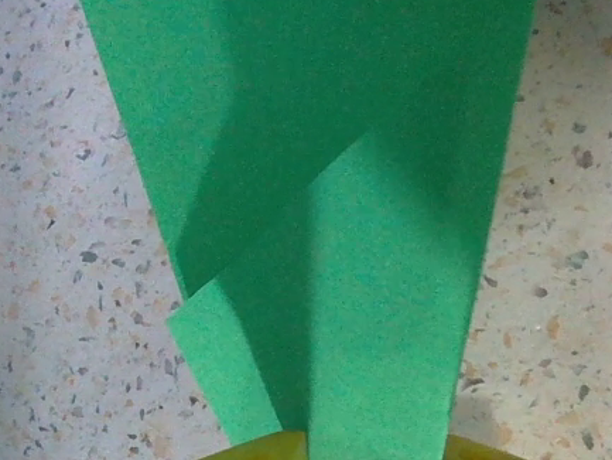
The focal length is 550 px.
depth at the surface at (354,271) = 9.4 centimeters
nearer item, the surface at (92,239) vs the surface at (515,244) = The surface at (515,244)
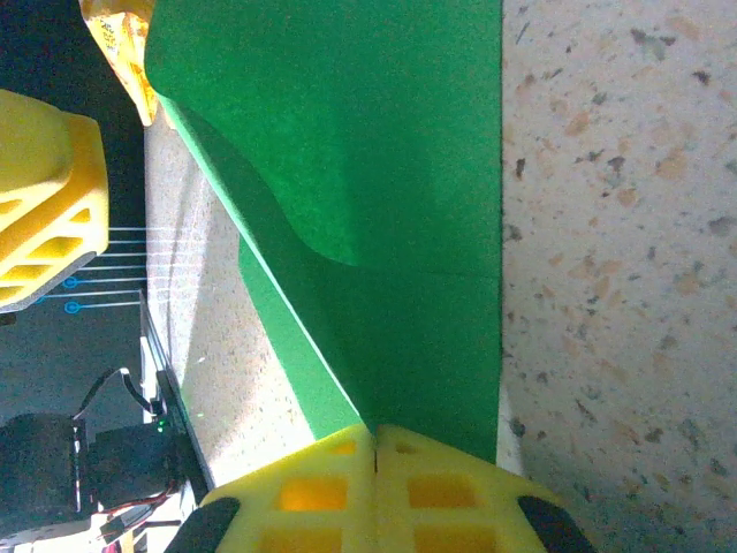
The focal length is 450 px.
depth at the surface at (432,260) = 9.5 centimeters
nearer item, the surface at (221,296) vs the surface at (280,103) = The surface at (280,103)
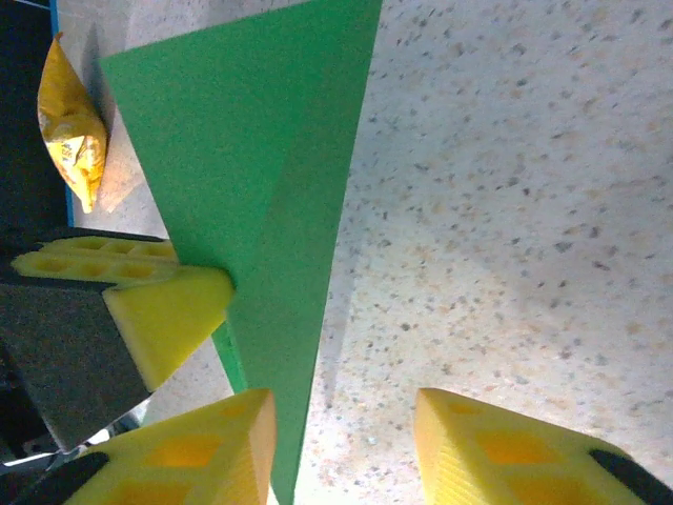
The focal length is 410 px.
depth at the surface at (338,440) = 21.4 centimeters
nearer item, the surface at (468,172) vs the surface at (185,295) = The surface at (185,295)
